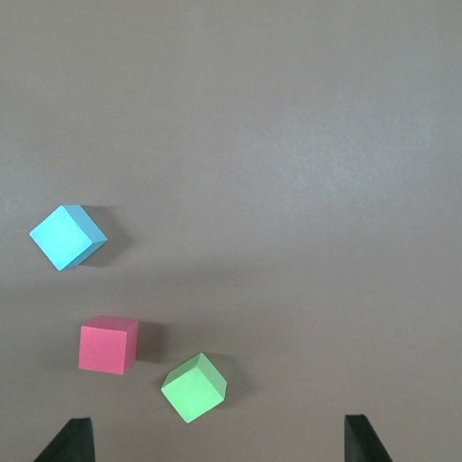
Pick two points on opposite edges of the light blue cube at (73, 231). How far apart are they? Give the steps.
Real size ≈ 7.5 cm
Edge pixels: (45, 254), (91, 217)
Apparent size = sqrt((91 - 45)^2 + (254 - 217)^2) = 59 px
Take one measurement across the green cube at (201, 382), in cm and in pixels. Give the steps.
Real size ≈ 7.8 cm
Edge pixels: (172, 406), (218, 370)
Apparent size = sqrt((218 - 172)^2 + (406 - 370)^2) = 58 px
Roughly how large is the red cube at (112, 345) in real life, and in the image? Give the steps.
Real size ≈ 7.6 cm
Edge pixels: (80, 342), (137, 348)
Apparent size = sqrt((137 - 80)^2 + (348 - 342)^2) = 57 px
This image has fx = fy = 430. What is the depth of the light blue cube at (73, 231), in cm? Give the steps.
Depth = focal length * real size / apparent size = 430 * 7.5 / 59 = 54.7 cm
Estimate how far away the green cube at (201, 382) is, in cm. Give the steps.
Depth = focal length * real size / apparent size = 430 * 7.8 / 58 = 57.8 cm
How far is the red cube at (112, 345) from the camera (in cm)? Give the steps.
Depth = focal length * real size / apparent size = 430 * 7.6 / 57 = 57.3 cm
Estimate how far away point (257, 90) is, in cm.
56.2
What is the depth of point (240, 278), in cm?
59.5
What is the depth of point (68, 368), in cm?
62.2
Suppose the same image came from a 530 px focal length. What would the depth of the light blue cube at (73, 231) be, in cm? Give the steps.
Depth = focal length * real size / apparent size = 530 * 7.5 / 59 = 67.4 cm
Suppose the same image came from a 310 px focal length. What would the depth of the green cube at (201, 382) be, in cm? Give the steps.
Depth = focal length * real size / apparent size = 310 * 7.8 / 58 = 41.7 cm
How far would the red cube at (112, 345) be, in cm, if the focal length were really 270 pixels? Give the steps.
Depth = focal length * real size / apparent size = 270 * 7.6 / 57 = 36.0 cm
